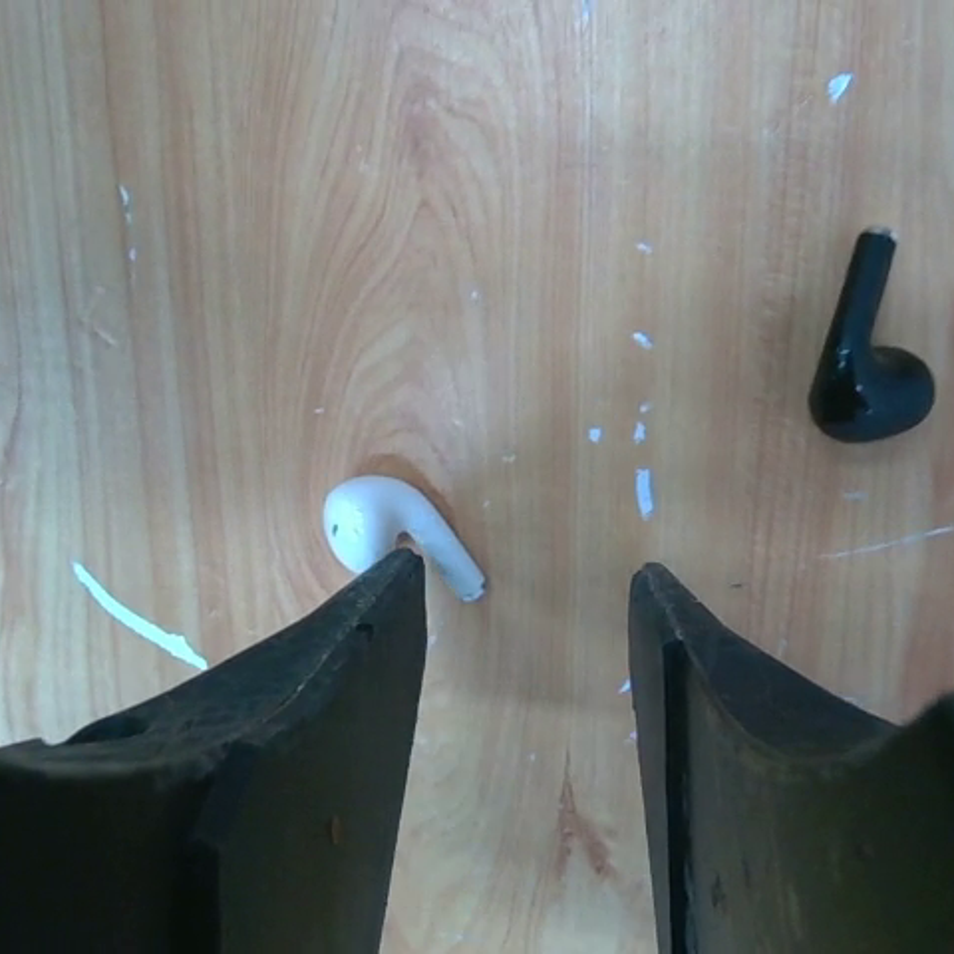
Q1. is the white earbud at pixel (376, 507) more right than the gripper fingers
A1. No.

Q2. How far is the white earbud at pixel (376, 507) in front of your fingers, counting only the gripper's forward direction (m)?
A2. Looks like 0.007 meters.

